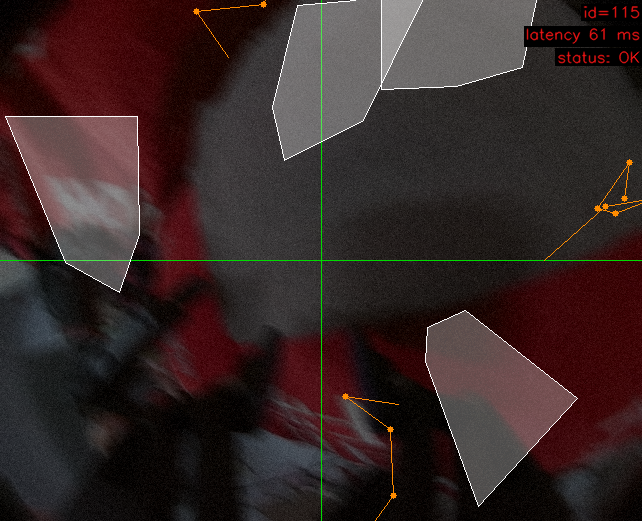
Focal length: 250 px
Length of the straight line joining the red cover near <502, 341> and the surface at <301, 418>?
8.7 inches
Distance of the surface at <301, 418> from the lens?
9.4 inches
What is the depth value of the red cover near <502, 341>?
3.6 inches
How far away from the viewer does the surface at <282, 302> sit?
7.0 inches
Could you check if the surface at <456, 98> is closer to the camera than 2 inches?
No
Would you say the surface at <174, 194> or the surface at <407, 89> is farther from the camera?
The surface at <174, 194>
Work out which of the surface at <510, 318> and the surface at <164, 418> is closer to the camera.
The surface at <164, 418>
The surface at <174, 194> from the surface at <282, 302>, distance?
14.8 inches
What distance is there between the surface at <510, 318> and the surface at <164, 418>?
5.8 inches
